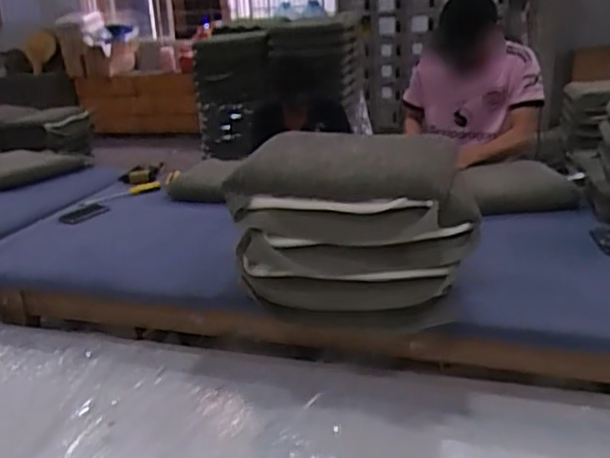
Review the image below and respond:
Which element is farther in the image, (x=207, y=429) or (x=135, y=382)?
(x=135, y=382)

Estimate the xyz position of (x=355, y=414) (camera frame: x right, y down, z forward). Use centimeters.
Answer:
(9.6, 35.7, 120.7)

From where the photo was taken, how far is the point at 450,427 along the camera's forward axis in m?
1.18

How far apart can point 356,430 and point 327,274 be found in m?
0.30

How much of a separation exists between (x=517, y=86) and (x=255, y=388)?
1.49m

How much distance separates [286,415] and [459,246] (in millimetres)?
461

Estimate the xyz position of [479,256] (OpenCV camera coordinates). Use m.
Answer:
(0.404, 0.064, 1.471)

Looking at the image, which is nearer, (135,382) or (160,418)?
(160,418)

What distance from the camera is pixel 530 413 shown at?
1213 mm

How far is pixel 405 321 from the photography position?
1.24 m

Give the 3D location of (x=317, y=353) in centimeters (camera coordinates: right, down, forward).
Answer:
(2.9, 29.0, 145.9)

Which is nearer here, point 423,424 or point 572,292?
point 423,424

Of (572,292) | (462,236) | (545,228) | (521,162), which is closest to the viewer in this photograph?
(462,236)

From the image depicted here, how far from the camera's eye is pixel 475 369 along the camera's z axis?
134.4 centimetres

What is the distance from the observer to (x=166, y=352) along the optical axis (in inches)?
57.62

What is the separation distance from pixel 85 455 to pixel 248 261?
0.47m

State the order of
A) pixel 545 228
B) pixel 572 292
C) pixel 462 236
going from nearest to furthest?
1. pixel 462 236
2. pixel 572 292
3. pixel 545 228

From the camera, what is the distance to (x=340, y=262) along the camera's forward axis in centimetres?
120.9

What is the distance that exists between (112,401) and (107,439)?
96mm

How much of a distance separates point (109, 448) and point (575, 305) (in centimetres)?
95.4

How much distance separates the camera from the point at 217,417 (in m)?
1.23

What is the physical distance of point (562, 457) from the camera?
1.07 m

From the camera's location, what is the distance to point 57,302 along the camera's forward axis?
1603mm
